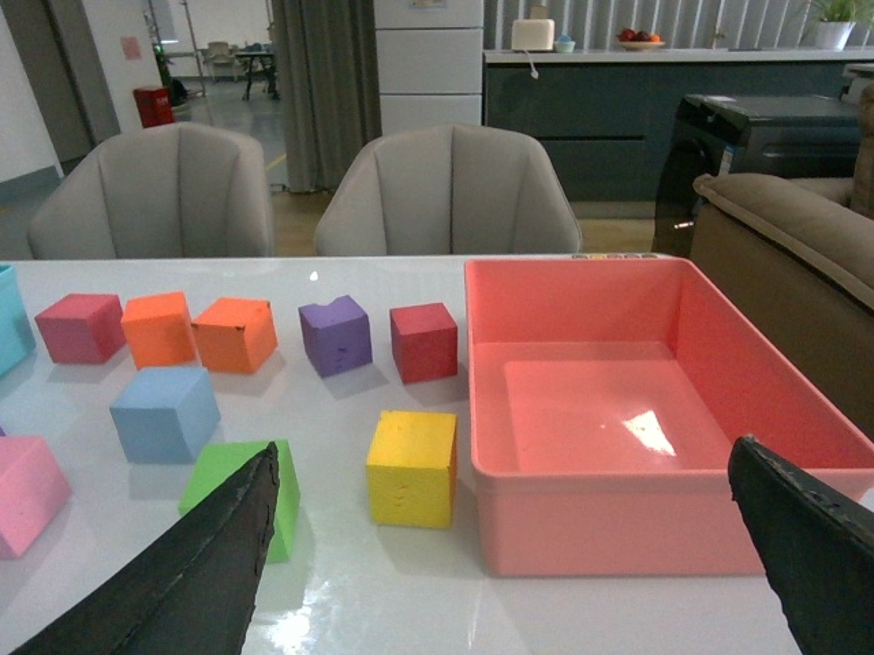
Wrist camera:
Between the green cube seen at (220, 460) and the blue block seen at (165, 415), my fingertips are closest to the green cube.
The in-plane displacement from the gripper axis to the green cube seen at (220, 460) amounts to 0.162 m to the left and 0.199 m down.
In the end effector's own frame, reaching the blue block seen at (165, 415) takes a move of 0.232 m to the left, 0.211 m down and 0.274 m forward.
